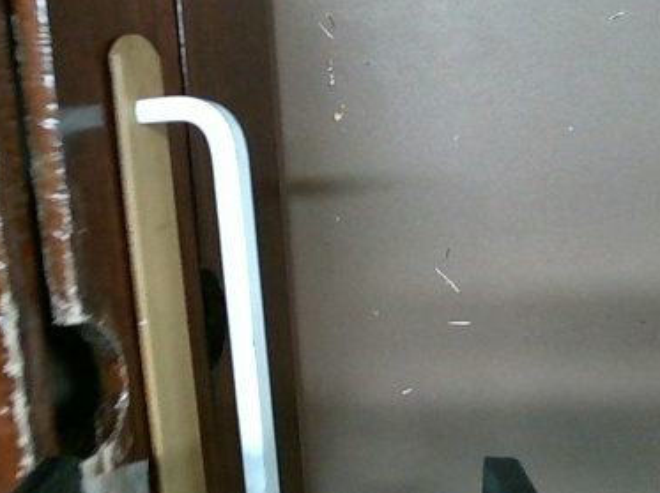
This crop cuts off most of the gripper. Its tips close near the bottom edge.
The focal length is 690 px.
1. My hand camera: how far up or down to the handle at (246, 368) from my aim? In centimeters, please. Roughly is fine. Answer in a sentence.
To line the gripper up with the handle at (246, 368) in its own frame, it must move 1 cm up.
2. Would the handle at (246, 368) remain out ahead of the end effector after it moves 3 cm forward?
yes
3. Is the handle at (246, 368) on the left or right of the gripper as seen in the photo? Answer in a sentence.
Relative to the gripper, the handle at (246, 368) is on the left.
